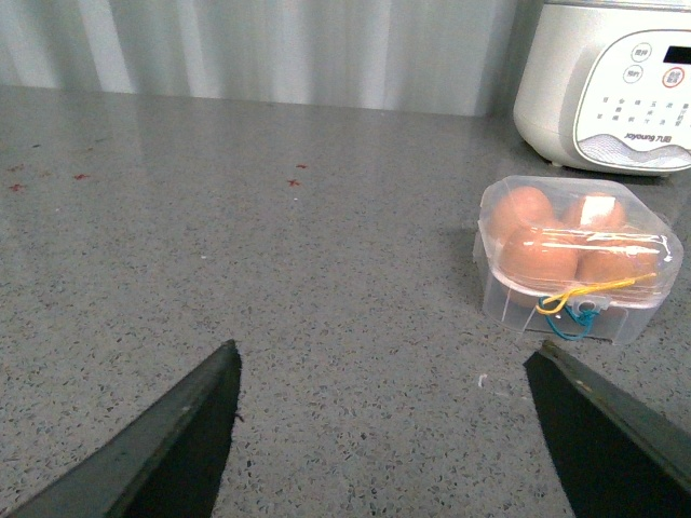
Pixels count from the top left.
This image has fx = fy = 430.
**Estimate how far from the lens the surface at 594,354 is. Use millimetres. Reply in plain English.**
Measured from the camera, the surface at 594,354 is 248 mm away.

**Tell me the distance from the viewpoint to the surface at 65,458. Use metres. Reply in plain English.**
The z-distance from the camera to the surface at 65,458 is 0.18 m.

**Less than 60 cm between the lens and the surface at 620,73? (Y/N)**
Y

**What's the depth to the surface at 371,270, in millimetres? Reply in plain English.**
The range from the camera to the surface at 371,270 is 310 mm.

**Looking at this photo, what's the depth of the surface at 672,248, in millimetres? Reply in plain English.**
The surface at 672,248 appears at a camera distance of 229 mm.

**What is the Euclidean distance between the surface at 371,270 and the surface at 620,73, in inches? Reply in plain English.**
The segment joining the surface at 371,270 and the surface at 620,73 has a length of 13 in.

